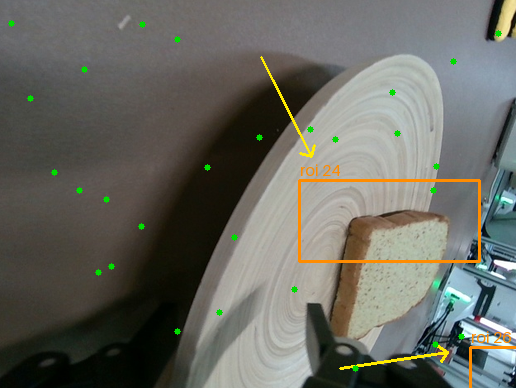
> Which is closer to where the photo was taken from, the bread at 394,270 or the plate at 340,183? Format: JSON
{"result": "plate"}
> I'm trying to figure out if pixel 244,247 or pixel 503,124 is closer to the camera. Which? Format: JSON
{"result": "pixel 244,247"}
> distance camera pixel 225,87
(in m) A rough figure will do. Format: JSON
{"result_m": 0.14}
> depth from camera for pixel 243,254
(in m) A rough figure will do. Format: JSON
{"result_m": 0.12}
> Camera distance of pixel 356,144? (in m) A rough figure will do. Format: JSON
{"result_m": 0.20}
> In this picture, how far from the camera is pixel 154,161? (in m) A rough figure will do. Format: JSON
{"result_m": 0.12}
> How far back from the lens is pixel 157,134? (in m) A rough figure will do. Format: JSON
{"result_m": 0.12}
